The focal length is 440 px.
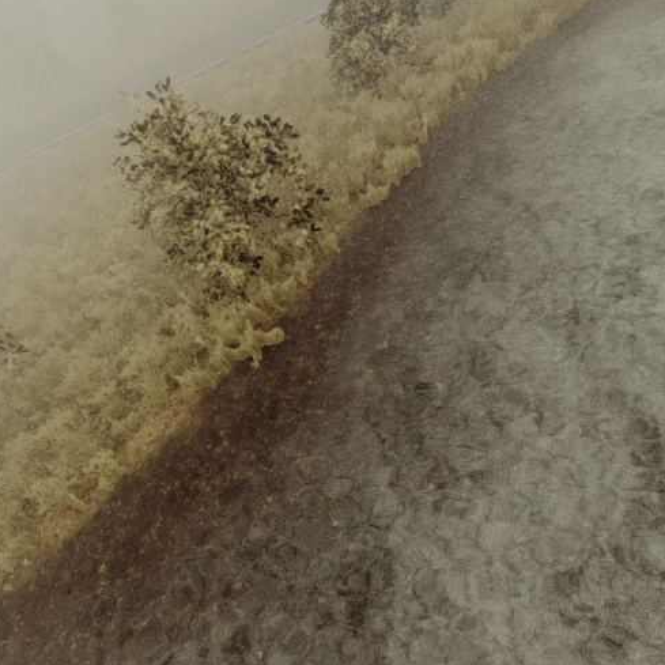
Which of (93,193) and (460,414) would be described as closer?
(460,414)

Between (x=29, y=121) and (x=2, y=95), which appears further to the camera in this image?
(x=2, y=95)

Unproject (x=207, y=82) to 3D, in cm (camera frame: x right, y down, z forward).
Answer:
(-402, -804, 1428)

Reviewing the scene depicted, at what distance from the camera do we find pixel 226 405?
17.5ft

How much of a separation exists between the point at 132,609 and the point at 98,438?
2.04m

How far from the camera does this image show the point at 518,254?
17.4ft

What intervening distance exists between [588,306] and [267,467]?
378cm

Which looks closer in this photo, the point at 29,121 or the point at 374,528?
the point at 374,528

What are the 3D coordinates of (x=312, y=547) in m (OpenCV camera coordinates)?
(-0.18, 1.94, 3.89)

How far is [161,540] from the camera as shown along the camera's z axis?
14.6 feet

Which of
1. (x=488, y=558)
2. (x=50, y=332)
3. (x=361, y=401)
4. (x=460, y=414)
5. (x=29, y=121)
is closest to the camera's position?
(x=488, y=558)

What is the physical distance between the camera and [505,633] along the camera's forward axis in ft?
9.99

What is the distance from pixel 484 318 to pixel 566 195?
2.30 meters

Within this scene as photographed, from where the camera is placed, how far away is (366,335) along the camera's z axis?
5302 millimetres

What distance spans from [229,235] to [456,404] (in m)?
3.52

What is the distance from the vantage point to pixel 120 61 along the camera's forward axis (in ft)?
80.5

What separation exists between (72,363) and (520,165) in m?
7.09

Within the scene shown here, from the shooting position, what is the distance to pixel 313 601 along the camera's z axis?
3.60 meters

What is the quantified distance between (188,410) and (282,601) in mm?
2650

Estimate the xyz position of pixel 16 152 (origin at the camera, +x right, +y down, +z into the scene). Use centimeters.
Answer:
(-1292, -733, 1824)

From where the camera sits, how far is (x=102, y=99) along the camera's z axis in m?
18.8

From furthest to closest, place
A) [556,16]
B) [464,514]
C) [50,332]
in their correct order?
[556,16] → [50,332] → [464,514]

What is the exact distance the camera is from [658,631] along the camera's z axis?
2.78 metres
